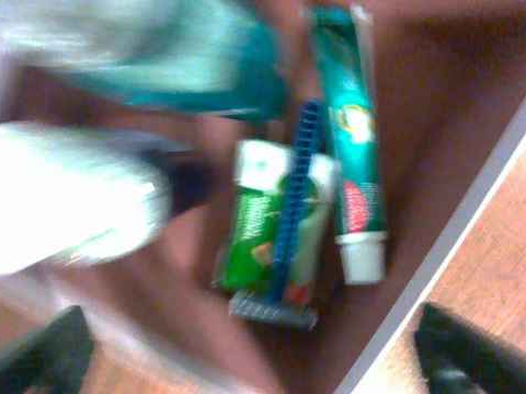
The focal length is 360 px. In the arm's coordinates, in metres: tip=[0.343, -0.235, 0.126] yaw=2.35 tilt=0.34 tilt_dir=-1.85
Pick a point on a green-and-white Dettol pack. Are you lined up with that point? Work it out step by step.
Green-and-white Dettol pack: at (263, 163)
Where the gripper would land: (285, 232)
Gap right in the picture ≈ -0.012 m
Gap up in the picture ≈ 0.036 m
Picture right, in the arm's axes = (cos(yaw), sin(yaw)) = (cos(2.35), sin(2.35)) = (-0.703, 0.711)
Picture up, in the arm's axes = (-sin(yaw), cos(yaw)) = (-0.711, -0.703)
Move = gap right × picture right + gap up × picture up = -0.012 × (-0.703, 0.711) + 0.036 × (-0.711, -0.703) = (-0.017, -0.034) m
Goal = tip + move = (0.343, -0.235) + (-0.017, -0.034) = (0.326, -0.269) m
Length of the move = √((-0.017)² + (-0.034)²) = 0.038 m
Lined up (within 0.02 m)? 0.038 ≥ 0.02, so no
